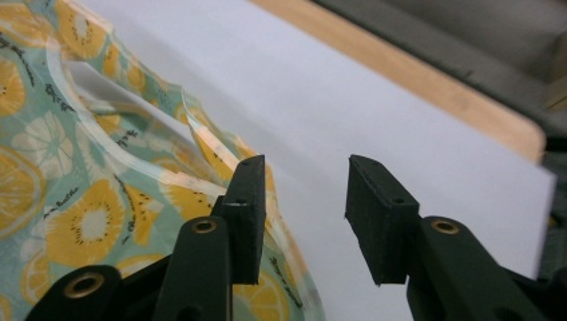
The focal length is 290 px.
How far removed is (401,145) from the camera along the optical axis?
293 mm

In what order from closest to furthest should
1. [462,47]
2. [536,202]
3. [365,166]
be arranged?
[365,166] < [536,202] < [462,47]

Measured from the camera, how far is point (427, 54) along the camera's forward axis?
1282 millimetres

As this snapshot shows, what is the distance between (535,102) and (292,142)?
145.9cm

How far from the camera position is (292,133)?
0.28 metres

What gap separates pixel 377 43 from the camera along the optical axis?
381 millimetres

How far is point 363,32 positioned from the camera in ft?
1.27

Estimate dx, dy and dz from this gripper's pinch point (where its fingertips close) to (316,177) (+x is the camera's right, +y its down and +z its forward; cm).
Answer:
(2.1, 0.9, 15.2)

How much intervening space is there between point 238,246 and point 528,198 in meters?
0.33

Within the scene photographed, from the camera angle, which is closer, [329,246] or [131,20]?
[329,246]

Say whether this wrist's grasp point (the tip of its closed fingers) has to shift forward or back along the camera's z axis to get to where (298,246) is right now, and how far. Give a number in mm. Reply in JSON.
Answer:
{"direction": "forward", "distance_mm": 122}

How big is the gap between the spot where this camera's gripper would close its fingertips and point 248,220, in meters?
0.04

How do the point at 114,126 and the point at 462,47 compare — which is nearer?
the point at 114,126

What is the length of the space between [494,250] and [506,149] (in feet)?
0.39

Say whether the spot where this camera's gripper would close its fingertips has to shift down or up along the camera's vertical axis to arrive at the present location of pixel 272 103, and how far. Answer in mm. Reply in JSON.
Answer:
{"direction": "up", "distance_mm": 64}

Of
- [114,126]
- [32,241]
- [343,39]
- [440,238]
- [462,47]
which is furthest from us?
[462,47]

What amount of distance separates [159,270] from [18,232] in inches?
7.65

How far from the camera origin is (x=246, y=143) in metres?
0.27

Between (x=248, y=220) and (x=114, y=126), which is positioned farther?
(x=114, y=126)

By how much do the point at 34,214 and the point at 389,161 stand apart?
0.944 ft

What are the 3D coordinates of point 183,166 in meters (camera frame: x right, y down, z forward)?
(-0.083, 0.005, 0.242)

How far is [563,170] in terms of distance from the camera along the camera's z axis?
1.02 m

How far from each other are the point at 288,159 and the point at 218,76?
0.381 ft

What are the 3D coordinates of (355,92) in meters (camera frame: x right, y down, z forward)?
(0.078, -0.073, 0.317)

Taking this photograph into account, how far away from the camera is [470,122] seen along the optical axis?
1.129 feet

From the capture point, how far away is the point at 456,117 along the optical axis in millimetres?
342

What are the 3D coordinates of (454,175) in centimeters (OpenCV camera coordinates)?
(16.8, 1.5, 28.4)
